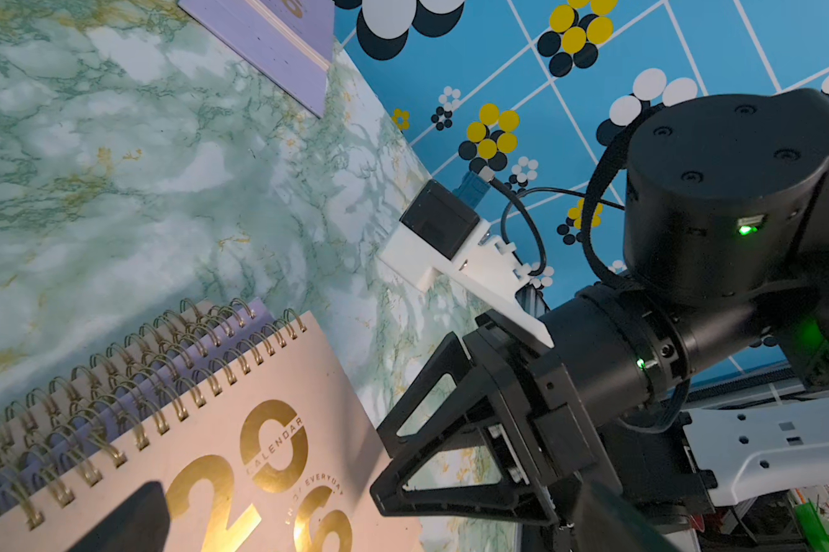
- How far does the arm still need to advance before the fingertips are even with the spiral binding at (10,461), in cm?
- 4.0 cm.
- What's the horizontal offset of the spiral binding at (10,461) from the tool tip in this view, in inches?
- 4.9 in to the left.
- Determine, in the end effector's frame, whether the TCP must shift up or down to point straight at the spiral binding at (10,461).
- Down.
